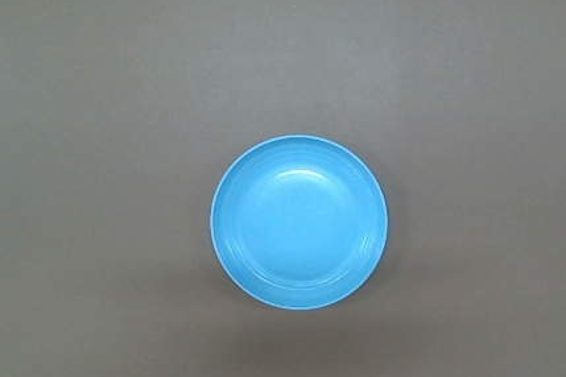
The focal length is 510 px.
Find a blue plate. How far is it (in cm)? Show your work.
Position in the image: (297, 207)
Opposite edges: (211, 222), (387, 222)
Span in pixels = 387 - 211 = 176 px
True span ≈ 19.6 cm
Depth = focal length · true span / span in pixels = 510 · 19.6 / 176 = 56.8 cm
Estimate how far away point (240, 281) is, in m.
0.58
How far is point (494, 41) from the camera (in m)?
0.56
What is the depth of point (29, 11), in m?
0.55
